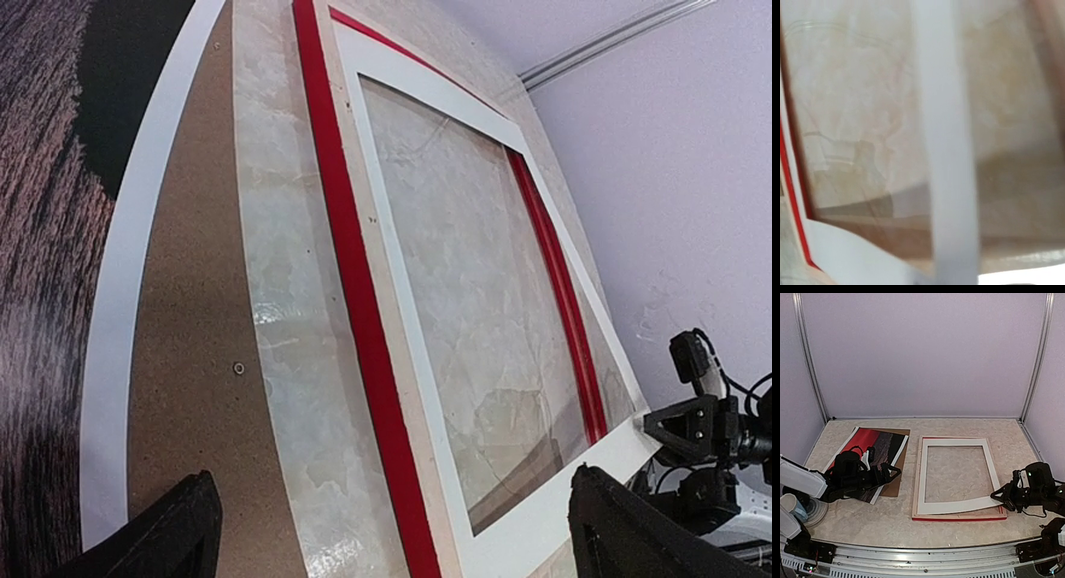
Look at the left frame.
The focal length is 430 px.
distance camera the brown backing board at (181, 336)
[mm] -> About 140 millimetres
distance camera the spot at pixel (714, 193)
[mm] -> About 559 millimetres
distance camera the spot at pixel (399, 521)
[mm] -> About 189 millimetres
